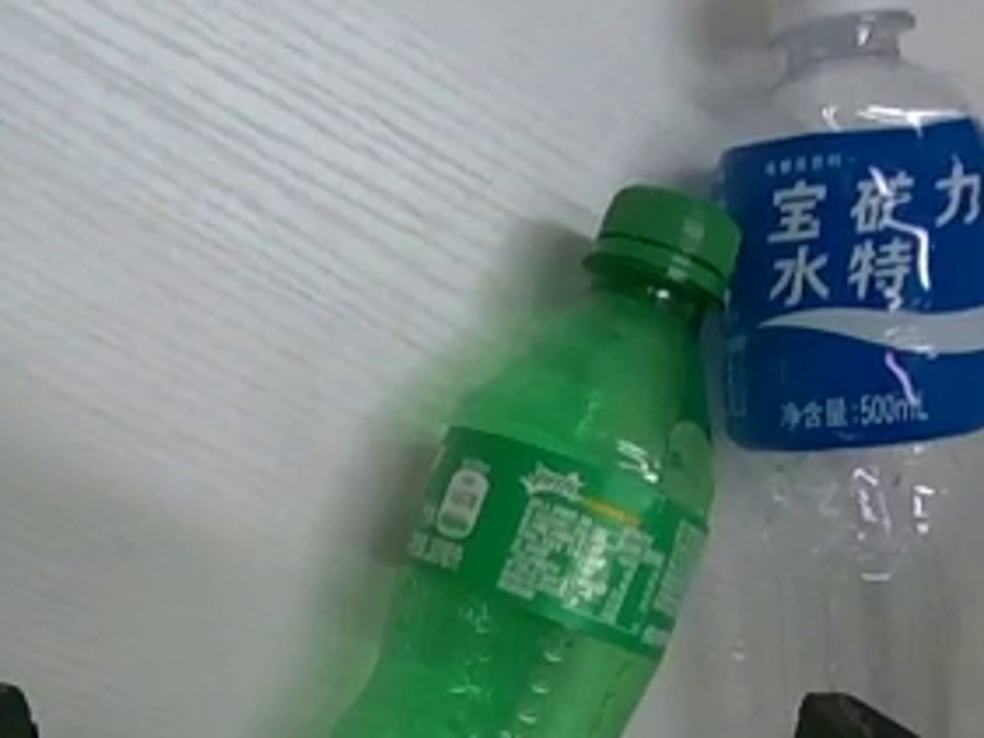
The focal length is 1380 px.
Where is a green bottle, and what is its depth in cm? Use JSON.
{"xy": [569, 491], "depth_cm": 27.0}
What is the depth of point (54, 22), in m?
0.279
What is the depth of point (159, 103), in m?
0.288
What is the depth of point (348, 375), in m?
0.310
